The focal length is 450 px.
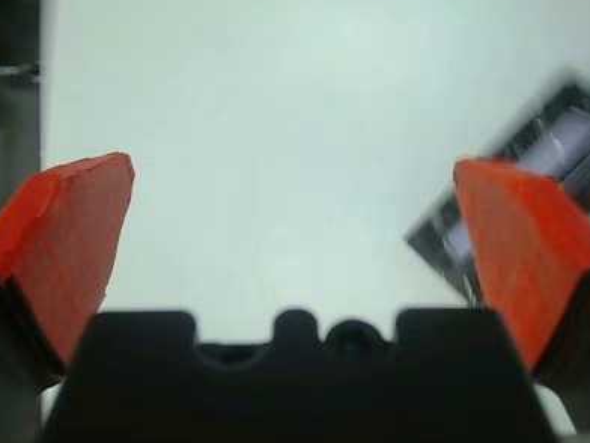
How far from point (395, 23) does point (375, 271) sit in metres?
0.168

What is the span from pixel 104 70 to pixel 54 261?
522mm

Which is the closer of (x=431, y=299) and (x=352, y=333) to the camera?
(x=352, y=333)

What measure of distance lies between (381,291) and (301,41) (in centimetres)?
20.2

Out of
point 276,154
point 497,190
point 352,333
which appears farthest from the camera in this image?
point 276,154

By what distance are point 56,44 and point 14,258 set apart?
66.5cm

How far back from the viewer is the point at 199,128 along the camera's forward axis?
425 mm

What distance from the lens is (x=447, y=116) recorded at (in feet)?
0.909

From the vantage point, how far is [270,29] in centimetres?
37.5

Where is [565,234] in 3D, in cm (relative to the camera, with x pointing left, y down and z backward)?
(-4.9, 0.2, -8.2)

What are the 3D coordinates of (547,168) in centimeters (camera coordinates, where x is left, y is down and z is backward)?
(-12.1, -2.6, -21.7)

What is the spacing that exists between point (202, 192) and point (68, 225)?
12.91 inches

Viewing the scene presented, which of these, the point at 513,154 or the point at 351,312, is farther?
the point at 351,312

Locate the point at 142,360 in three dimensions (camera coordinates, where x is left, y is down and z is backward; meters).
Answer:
(0.018, 0.016, -0.054)

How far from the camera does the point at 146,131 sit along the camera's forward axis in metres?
0.479

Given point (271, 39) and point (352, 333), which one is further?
point (271, 39)

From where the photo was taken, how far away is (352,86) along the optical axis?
321mm

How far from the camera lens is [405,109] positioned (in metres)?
0.294

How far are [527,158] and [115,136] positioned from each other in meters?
0.440

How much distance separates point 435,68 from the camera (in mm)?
283

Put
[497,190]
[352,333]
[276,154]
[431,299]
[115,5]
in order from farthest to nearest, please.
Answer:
[115,5], [276,154], [431,299], [497,190], [352,333]

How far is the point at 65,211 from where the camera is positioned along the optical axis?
9.2 cm

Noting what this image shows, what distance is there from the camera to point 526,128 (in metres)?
0.225
